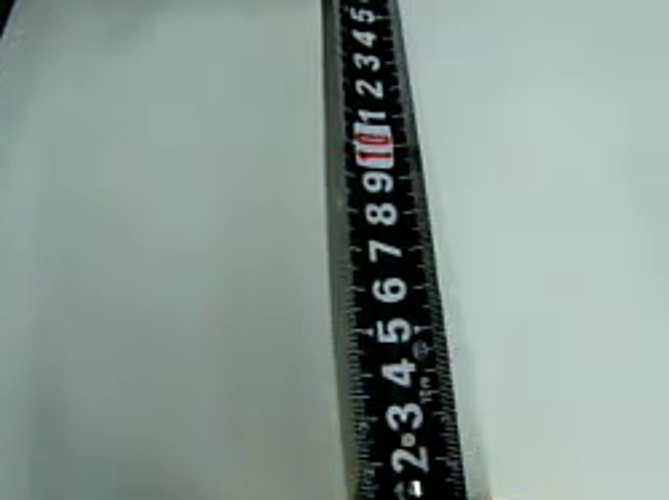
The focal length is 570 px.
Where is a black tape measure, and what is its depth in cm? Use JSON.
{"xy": [410, 493], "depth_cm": 10.7}
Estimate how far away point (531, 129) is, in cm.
16.1
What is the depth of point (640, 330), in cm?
14.0
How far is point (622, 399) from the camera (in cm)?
13.4
